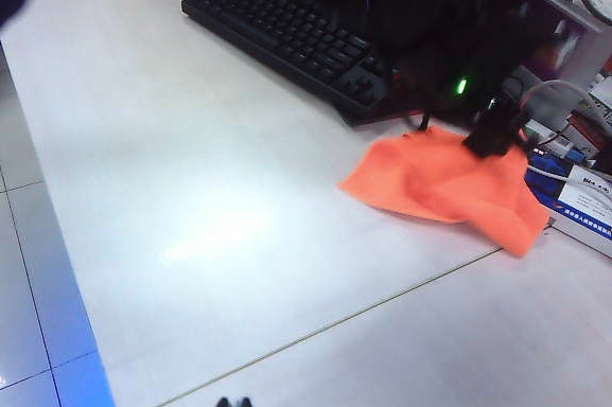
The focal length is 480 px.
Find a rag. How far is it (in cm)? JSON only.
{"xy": [442, 181], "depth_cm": 54.9}
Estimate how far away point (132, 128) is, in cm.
59.9
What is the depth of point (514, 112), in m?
0.43
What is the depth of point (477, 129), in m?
0.45
